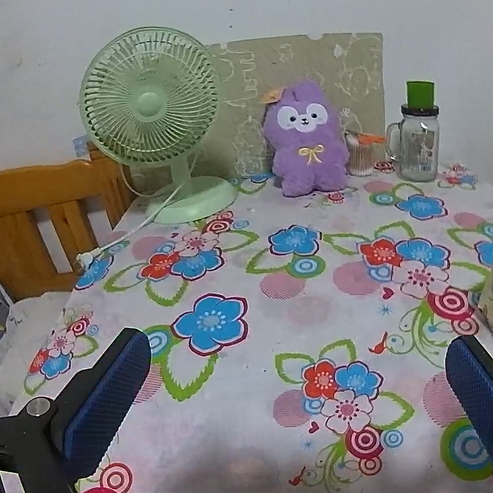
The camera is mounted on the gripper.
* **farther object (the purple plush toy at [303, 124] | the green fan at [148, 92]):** the purple plush toy
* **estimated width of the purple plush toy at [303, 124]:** 12.6 cm
